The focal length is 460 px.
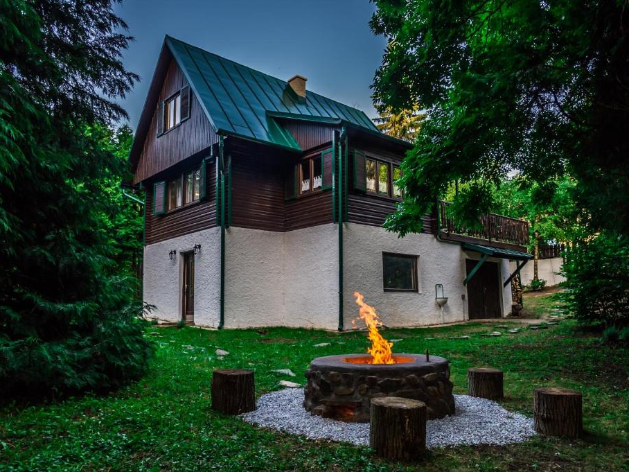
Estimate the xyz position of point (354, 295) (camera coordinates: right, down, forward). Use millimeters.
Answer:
(1141, 1702, 12970)

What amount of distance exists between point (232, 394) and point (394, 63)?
21.4 feet

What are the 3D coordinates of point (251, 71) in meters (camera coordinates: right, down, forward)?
(-2.47, -6.44, 17.82)

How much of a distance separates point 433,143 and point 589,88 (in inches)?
89.0

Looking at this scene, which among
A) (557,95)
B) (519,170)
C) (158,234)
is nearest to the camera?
(557,95)

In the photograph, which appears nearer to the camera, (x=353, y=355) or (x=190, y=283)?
(x=353, y=355)

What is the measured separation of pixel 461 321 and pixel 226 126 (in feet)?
34.2

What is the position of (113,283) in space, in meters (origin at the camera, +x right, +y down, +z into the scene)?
(-2.71, 0.65, 6.20)

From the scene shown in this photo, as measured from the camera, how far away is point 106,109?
684 centimetres

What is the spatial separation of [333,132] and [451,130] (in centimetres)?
674

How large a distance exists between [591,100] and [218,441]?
5936 mm

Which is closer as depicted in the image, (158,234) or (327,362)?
(327,362)

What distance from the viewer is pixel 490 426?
444cm

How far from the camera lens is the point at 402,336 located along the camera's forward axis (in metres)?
12.2

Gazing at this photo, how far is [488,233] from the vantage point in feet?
59.5

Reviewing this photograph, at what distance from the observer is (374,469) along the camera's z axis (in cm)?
339

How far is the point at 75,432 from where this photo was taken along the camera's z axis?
4.08 m

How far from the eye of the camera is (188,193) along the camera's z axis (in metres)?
15.4

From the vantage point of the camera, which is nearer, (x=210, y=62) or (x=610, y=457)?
(x=610, y=457)

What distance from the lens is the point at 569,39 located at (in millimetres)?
5388

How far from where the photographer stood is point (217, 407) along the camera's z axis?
16.3ft

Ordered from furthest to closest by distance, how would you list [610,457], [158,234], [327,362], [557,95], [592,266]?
[158,234]
[592,266]
[557,95]
[327,362]
[610,457]

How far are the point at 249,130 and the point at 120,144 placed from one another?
51.7 ft
